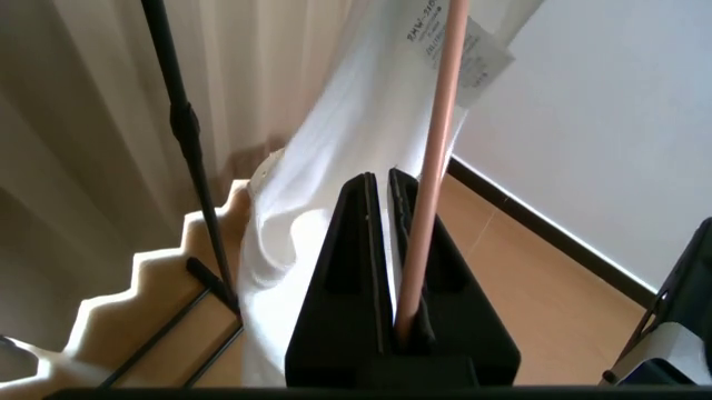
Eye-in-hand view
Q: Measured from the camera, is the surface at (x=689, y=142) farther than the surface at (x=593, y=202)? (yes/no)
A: no
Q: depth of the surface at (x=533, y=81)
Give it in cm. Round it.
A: 116
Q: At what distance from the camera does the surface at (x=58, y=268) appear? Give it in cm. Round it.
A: 82
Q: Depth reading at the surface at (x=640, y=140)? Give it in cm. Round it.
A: 106
